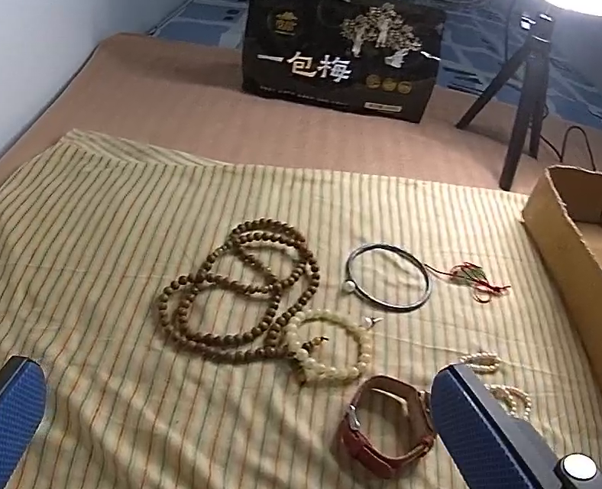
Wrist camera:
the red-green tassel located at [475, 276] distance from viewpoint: 37.9 cm
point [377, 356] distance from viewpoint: 31.1 cm
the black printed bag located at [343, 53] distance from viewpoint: 52.2 cm
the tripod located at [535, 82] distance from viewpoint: 46.2 cm
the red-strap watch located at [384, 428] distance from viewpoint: 27.6 cm
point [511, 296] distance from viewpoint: 37.0 cm
